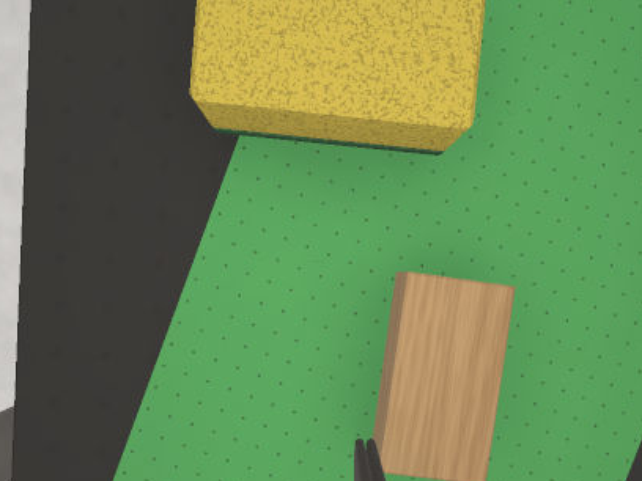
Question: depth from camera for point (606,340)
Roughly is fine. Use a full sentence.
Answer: The distance from the camera to point (606,340) comes out to 7 in.

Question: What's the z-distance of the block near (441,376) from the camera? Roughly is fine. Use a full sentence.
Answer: The block near (441,376) is at a depth of 6 in.

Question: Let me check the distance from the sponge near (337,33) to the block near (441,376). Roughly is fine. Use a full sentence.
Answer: Measured in 3D, the distance from the sponge near (337,33) to the block near (441,376) is 5 in.

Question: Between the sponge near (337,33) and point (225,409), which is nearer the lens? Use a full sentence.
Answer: Of point (225,409) and the sponge near (337,33), the one in front from the camera's view is the sponge near (337,33).

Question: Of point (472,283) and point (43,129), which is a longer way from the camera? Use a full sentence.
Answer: Of point (472,283) and point (43,129), the one with the larger depth is point (43,129).

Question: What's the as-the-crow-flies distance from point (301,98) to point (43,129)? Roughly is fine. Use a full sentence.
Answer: The actual distance between point (301,98) and point (43,129) is close to 5 in.

